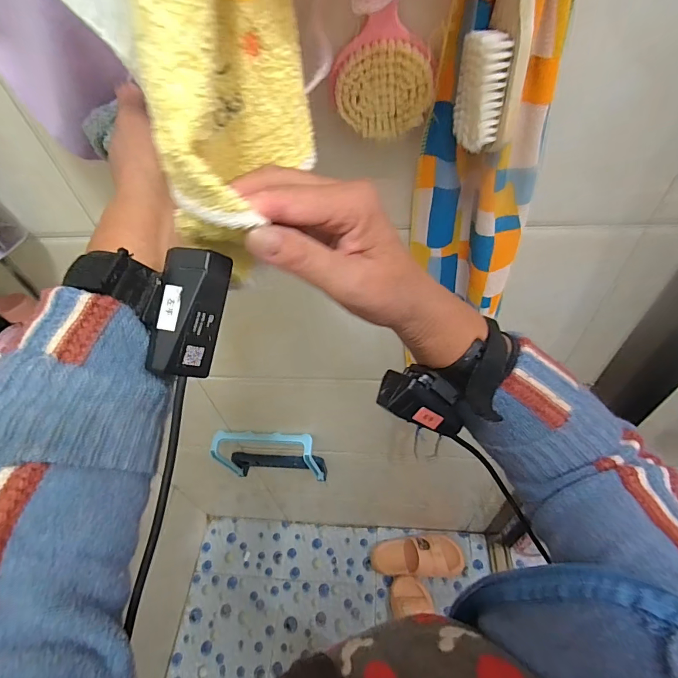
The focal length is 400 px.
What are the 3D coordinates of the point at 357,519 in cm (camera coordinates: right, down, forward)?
(6.2, 60.5, 134.3)

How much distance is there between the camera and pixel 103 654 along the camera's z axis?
0.18 meters

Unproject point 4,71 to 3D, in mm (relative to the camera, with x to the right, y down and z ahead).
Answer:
(-256, -205, 307)

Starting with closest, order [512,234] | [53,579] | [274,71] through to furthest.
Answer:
1. [53,579]
2. [274,71]
3. [512,234]

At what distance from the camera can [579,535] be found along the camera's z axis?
0.885 feet

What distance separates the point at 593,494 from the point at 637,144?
29.3 centimetres

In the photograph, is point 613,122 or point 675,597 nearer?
point 675,597

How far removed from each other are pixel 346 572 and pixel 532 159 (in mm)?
1314

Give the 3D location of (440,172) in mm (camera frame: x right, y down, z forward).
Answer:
(92, -150, 362)

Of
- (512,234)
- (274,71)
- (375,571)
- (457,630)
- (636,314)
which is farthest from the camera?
(375,571)

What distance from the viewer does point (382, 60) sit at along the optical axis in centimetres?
29.4

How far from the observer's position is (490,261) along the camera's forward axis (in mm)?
395

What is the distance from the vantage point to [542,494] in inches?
12.25

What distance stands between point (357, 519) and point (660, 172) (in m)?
1.26

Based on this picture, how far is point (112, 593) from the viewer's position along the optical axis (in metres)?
0.20

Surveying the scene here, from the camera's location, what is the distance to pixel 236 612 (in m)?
1.24

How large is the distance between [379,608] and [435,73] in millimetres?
1372

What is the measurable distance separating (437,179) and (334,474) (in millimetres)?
1191

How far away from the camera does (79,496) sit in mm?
186

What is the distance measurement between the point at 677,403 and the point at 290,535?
1166 mm

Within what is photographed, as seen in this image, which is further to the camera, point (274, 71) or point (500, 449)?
point (500, 449)

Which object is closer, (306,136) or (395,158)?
(306,136)

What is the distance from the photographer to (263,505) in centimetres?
146.9
